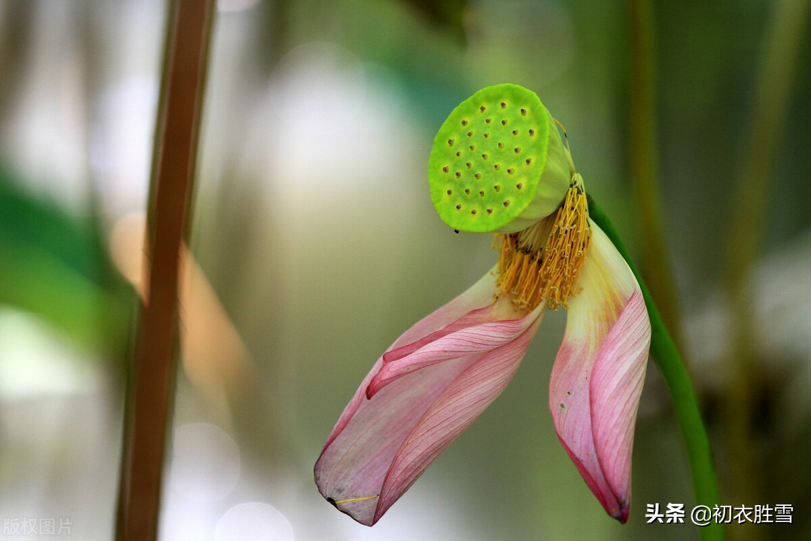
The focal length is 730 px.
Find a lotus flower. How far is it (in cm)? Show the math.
Location: (503, 322)
Edge pixels: (374, 523), (559, 137)
Size in the image = sqrt((559 - 374)**2 + (523 - 137)**2) = 428 px
Physical size ~ 12.7 cm
Distance from the camera = focal length * physical size / size in the image = 730 * 12.7 / 428 = 21.7 cm
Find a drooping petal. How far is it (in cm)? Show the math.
Location: (603, 373)
Edge pixels: (600, 230), (607, 512)
Size in the image = sqrt((607 - 600)**2 + (512 - 230)**2) = 282 px
Physical size ~ 7.6 cm
Distance from the camera = focal length * physical size / size in the image = 730 * 7.6 / 282 = 19.7 cm
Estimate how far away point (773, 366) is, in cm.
29.8
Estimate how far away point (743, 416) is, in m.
0.30
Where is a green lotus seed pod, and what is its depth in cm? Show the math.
Location: (498, 162)
Edge pixels: (469, 230), (528, 90)
Size in the image = sqrt((528 - 469)**2 + (230 - 90)**2) = 152 px
Physical size ~ 4.5 cm
Distance from the camera = focal length * physical size / size in the image = 730 * 4.5 / 152 = 21.6 cm
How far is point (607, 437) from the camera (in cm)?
18.2
